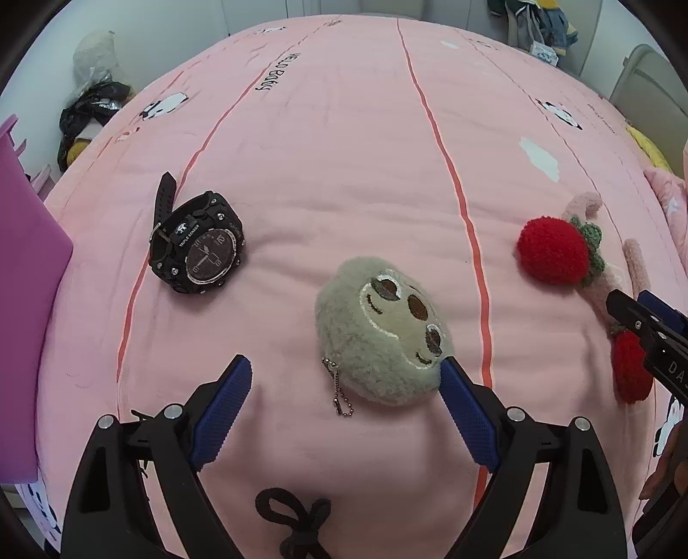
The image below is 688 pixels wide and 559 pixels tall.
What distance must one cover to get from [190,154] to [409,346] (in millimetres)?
277

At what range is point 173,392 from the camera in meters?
0.13

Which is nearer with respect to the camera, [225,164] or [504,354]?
[504,354]

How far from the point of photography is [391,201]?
189mm

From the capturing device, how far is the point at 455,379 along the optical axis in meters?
0.10

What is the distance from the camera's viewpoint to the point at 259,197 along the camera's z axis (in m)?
0.19

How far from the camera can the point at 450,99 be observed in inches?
10.85

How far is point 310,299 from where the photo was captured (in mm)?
158

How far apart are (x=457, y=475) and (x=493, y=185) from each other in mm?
231

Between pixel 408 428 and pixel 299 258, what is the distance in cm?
12.3

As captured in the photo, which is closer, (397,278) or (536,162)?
(397,278)

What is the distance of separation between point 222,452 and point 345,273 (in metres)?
0.12

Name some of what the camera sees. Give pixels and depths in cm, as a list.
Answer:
- watch (195, 250): 13.2 cm
- plush (382, 330): 10.8 cm

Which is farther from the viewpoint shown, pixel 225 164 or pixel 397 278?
pixel 225 164

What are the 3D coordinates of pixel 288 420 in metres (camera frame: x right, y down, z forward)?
(-0.031, 0.072, 0.129)

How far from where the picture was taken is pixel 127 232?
17.9 cm

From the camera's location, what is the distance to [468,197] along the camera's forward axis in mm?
193

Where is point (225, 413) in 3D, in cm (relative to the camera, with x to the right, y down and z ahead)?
(-4.6, 4.8, 8.6)
